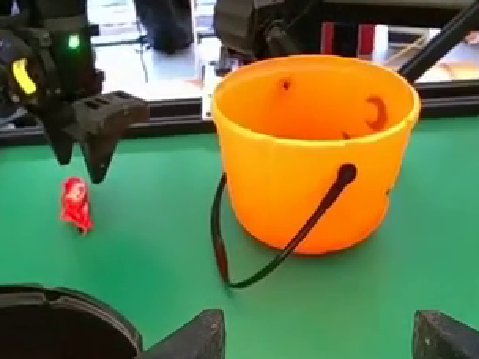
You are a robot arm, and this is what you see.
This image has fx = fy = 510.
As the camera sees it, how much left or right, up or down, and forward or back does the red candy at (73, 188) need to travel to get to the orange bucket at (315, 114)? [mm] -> right: 258, then up: 75, then back: 17
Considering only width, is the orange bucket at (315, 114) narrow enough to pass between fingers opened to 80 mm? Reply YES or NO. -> NO
